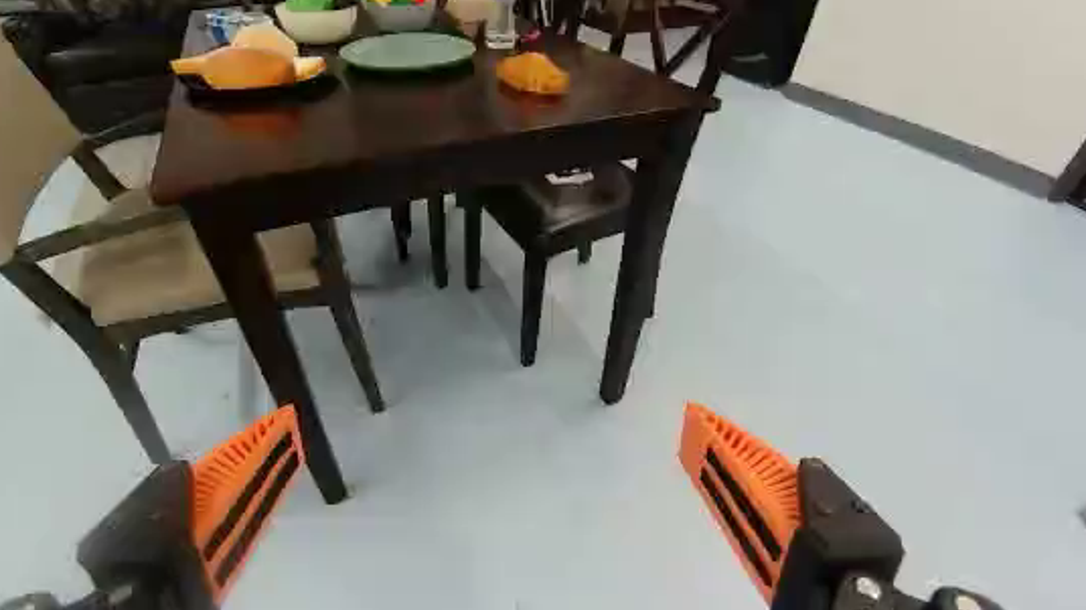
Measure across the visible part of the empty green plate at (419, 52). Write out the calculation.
Real span: about 24.7 cm
Endpoints: (341, 52), (473, 52)
Apparent span = 473 - 341 = 132 px
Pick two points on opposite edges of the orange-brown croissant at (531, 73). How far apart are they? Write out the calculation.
Real span: about 11.8 cm
Endpoints: (497, 73), (568, 73)
Apparent span = 568 - 497 = 71 px
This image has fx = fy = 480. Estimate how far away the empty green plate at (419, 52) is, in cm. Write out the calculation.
Distance = focal length * real span / apparent span = 480 * 24.7 / 132 = 89.8 cm
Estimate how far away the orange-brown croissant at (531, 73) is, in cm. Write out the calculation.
Distance = focal length * real span / apparent span = 480 * 11.8 / 71 = 79.8 cm
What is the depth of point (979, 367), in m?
1.293
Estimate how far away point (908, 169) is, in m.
2.261
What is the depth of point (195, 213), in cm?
54.0
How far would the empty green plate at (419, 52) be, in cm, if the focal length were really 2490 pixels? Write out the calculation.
Distance = focal length * real span / apparent span = 2490 * 24.7 / 132 = 465.9 cm
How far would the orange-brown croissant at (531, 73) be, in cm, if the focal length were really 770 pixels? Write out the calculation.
Distance = focal length * real span / apparent span = 770 * 11.8 / 71 = 128.0 cm
